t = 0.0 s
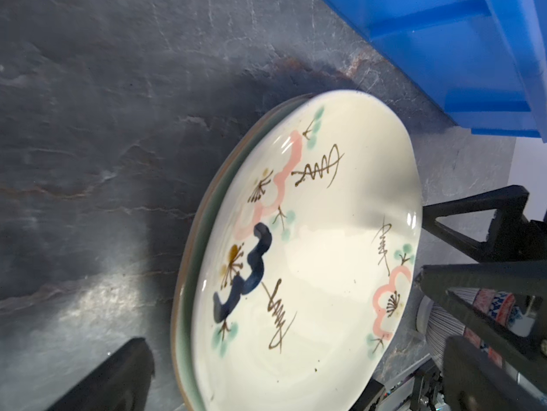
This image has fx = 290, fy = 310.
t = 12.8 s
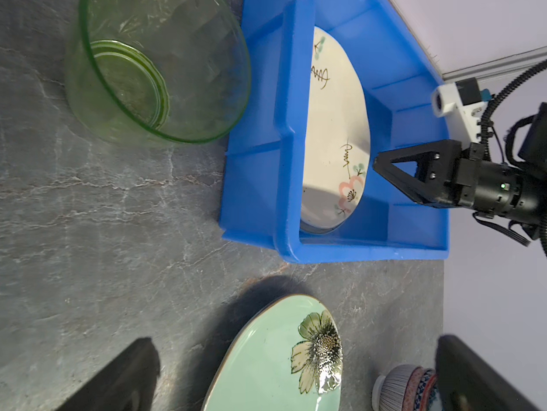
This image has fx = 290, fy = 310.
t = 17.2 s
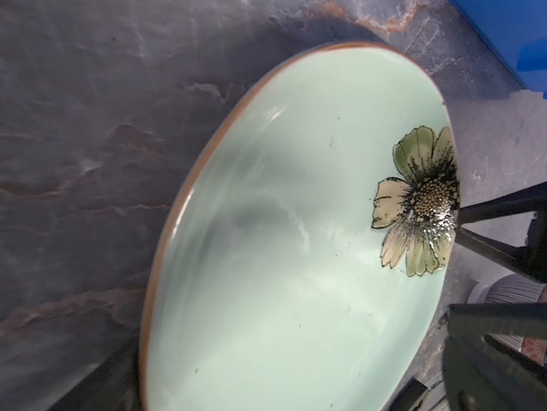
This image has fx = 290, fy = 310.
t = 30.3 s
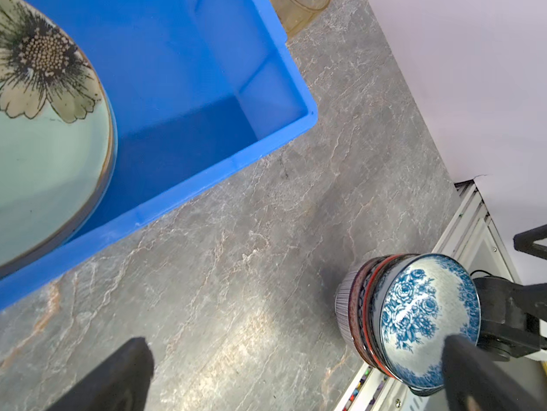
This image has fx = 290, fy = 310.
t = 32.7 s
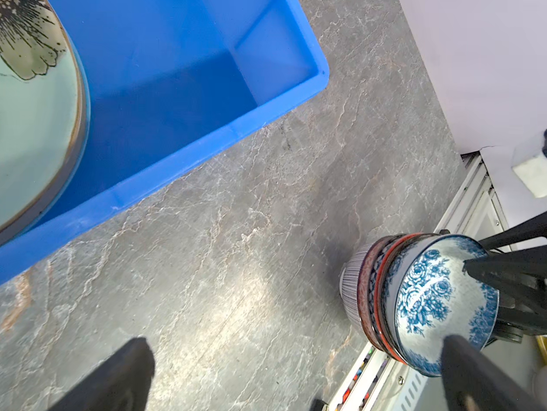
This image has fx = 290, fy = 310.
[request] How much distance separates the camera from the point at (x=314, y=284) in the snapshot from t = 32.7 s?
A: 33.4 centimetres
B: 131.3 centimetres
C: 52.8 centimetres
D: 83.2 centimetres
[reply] A: 33.4 centimetres
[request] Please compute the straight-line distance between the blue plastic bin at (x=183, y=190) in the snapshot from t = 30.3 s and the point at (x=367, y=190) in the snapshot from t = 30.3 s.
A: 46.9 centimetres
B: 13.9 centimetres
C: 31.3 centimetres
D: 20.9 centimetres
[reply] C: 31.3 centimetres
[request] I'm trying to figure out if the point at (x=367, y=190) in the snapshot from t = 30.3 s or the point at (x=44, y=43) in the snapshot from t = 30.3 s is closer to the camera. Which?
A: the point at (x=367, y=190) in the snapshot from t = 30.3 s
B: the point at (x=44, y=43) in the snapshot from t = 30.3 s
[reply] B: the point at (x=44, y=43) in the snapshot from t = 30.3 s
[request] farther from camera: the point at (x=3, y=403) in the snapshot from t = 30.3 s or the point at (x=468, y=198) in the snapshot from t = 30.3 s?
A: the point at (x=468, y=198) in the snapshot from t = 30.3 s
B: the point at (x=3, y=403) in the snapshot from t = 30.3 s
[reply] A: the point at (x=468, y=198) in the snapshot from t = 30.3 s
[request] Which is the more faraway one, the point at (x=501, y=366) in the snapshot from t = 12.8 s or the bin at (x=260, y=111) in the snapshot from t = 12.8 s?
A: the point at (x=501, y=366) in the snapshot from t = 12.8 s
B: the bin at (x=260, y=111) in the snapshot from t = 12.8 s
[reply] A: the point at (x=501, y=366) in the snapshot from t = 12.8 s
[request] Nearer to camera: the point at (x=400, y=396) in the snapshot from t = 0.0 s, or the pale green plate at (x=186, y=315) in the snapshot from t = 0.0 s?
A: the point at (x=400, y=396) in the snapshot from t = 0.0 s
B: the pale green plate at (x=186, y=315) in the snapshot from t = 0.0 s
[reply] B: the pale green plate at (x=186, y=315) in the snapshot from t = 0.0 s
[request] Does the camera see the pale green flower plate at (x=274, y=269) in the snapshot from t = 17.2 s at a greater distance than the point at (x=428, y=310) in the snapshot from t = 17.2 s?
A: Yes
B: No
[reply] B: No
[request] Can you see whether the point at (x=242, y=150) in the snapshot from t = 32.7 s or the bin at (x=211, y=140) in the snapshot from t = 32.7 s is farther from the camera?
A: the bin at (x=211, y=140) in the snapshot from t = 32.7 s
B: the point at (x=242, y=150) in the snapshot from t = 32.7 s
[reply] B: the point at (x=242, y=150) in the snapshot from t = 32.7 s
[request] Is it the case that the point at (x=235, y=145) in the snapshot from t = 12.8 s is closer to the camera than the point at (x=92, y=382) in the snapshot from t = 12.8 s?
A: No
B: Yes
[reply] A: No
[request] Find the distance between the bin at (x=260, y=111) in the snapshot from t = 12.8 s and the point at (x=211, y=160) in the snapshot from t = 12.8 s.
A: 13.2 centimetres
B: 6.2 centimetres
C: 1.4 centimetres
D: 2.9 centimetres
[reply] B: 6.2 centimetres
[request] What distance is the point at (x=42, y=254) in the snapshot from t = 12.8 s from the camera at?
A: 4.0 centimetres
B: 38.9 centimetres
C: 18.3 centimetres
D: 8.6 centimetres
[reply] C: 18.3 centimetres
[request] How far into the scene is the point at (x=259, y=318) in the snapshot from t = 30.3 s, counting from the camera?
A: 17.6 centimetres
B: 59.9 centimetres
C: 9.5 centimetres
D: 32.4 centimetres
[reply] D: 32.4 centimetres
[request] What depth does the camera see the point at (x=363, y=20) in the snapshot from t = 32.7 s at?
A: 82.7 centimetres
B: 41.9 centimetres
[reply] B: 41.9 centimetres
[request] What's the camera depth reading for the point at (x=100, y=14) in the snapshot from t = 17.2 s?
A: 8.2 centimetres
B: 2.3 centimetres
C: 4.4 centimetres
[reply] A: 8.2 centimetres
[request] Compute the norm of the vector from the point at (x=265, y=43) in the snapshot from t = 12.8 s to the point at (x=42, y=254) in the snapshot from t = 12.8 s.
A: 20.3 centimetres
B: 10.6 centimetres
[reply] A: 20.3 centimetres
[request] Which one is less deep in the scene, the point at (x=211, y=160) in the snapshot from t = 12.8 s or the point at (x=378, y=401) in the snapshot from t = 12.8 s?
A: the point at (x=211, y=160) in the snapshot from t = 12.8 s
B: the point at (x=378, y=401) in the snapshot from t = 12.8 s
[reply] A: the point at (x=211, y=160) in the snapshot from t = 12.8 s
